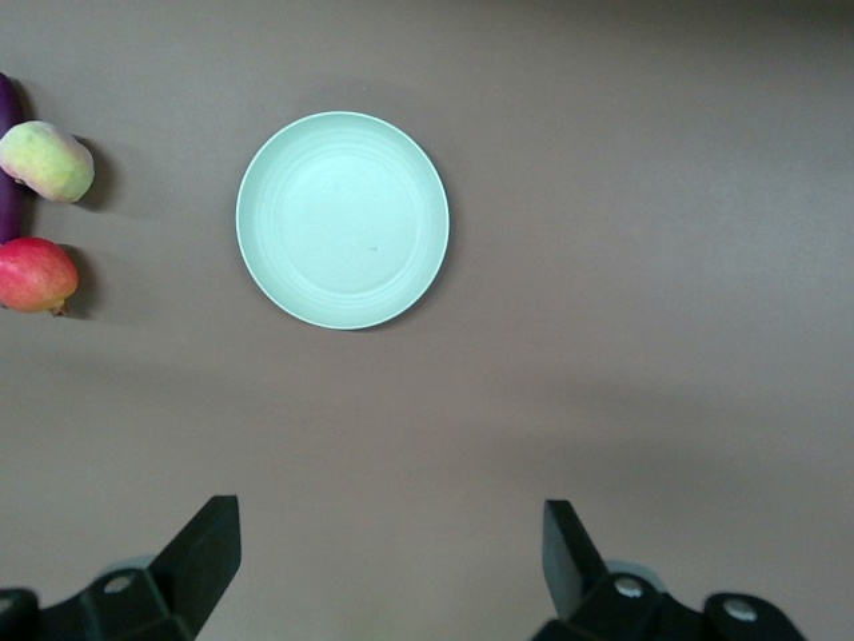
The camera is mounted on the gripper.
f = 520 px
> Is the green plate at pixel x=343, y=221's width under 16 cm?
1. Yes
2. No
2.
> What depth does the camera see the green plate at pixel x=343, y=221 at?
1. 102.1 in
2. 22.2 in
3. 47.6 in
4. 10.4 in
2.
